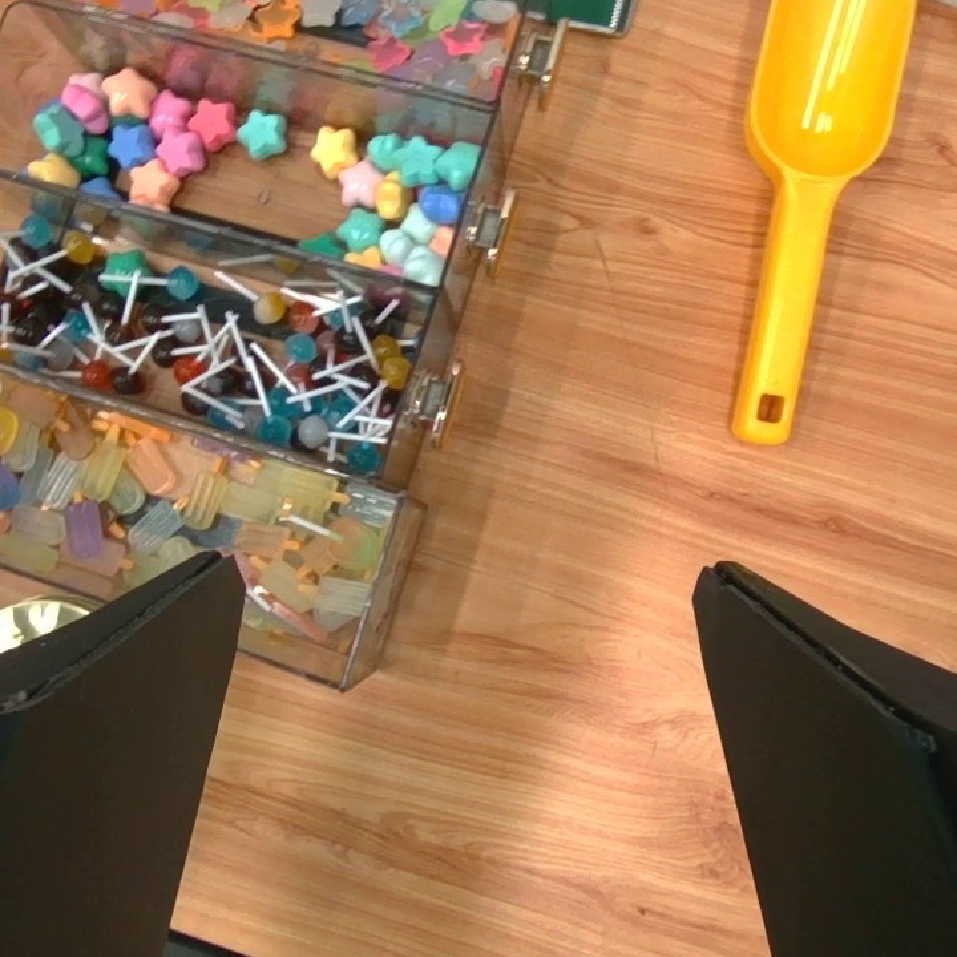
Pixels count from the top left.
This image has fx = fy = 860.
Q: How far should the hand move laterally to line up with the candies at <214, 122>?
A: Around 121 mm to the left.
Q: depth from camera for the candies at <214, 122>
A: Maybe 404 mm.
